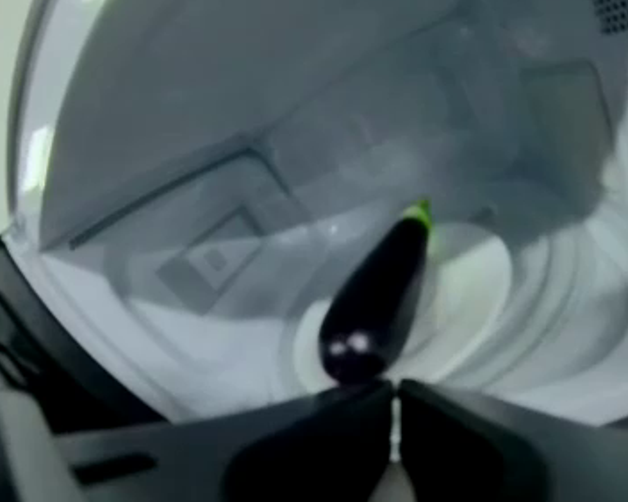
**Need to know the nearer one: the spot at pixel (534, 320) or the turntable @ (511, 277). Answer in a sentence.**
Looking at the spot at pixel (534, 320) and the turntable @ (511, 277), what sits nearer the lens is the spot at pixel (534, 320).

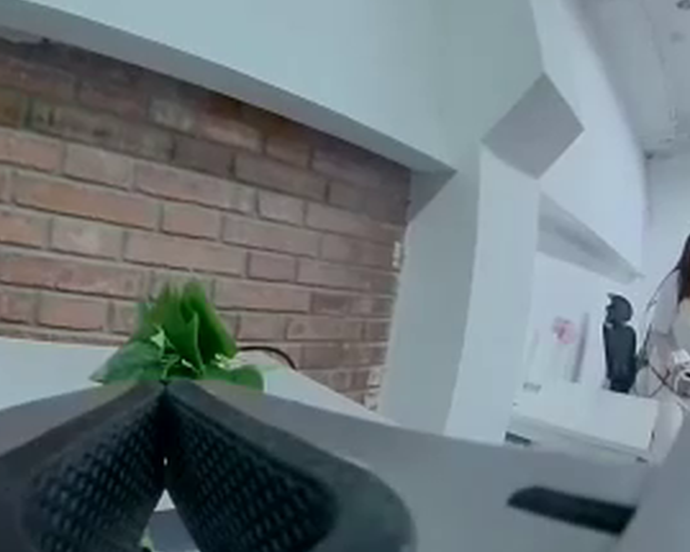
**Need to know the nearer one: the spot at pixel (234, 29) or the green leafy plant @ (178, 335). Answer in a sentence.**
Looking at the spot at pixel (234, 29) and the green leafy plant @ (178, 335), what sits nearer the lens is the green leafy plant @ (178, 335).

